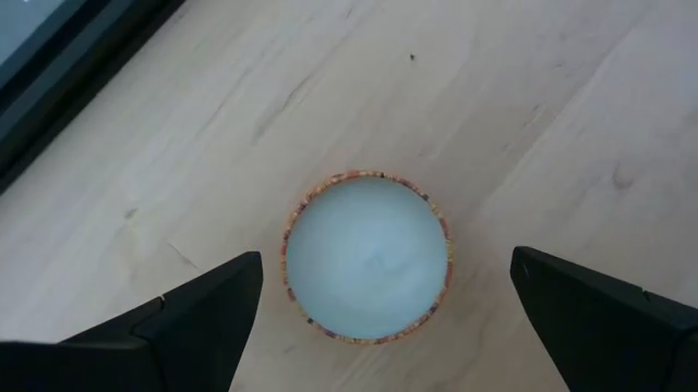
| the tealight at <368, 256> z distance from camera | 12.3 cm |
| the tealight at <368, 256> side-to-side offset | 0.4 cm left |
